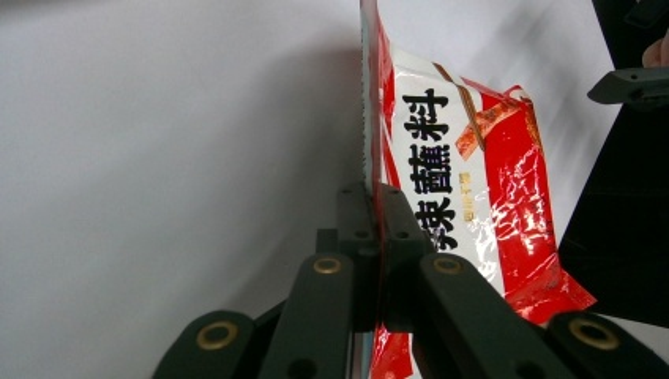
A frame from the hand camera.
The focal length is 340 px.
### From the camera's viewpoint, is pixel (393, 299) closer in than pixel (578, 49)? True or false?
true

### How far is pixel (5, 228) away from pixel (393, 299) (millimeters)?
99 millimetres

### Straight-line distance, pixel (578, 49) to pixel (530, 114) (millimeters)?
213 millimetres

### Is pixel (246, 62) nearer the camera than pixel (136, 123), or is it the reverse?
pixel (136, 123)

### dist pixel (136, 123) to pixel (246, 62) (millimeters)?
46 millimetres

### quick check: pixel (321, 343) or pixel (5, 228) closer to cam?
pixel (321, 343)

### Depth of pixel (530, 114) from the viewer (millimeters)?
201 millimetres

